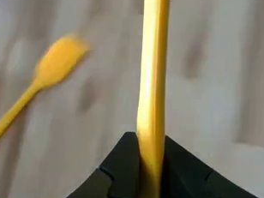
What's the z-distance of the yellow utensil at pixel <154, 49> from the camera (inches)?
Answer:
About 3.2 inches.
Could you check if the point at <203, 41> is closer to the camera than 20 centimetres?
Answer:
No.
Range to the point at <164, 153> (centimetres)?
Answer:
Estimated at 8.6 centimetres.
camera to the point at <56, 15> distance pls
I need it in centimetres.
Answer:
It's 34.0 centimetres away.
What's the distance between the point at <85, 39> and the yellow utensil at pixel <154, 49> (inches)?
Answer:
The distance is about 10.2 inches.
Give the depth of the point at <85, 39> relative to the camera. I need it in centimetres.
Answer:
The point at <85, 39> sits about 32.6 centimetres away.
